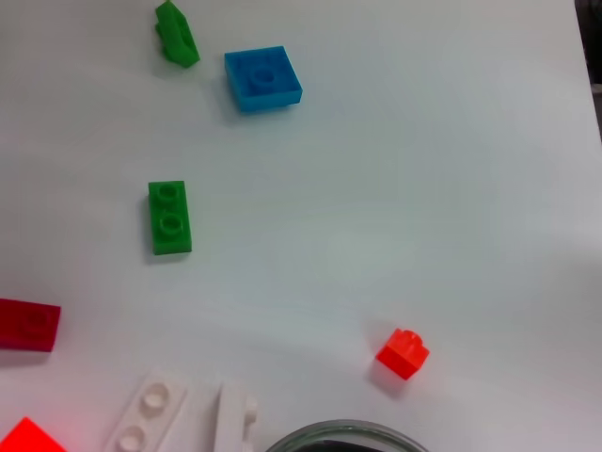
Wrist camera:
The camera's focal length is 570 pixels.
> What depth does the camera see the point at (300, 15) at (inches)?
13.1 in
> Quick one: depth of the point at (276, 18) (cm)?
32.8 cm
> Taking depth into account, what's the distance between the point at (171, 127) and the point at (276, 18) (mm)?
100 mm
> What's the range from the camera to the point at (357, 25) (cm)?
33.5 cm
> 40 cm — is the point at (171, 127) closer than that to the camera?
yep
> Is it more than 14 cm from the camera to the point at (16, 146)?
yep
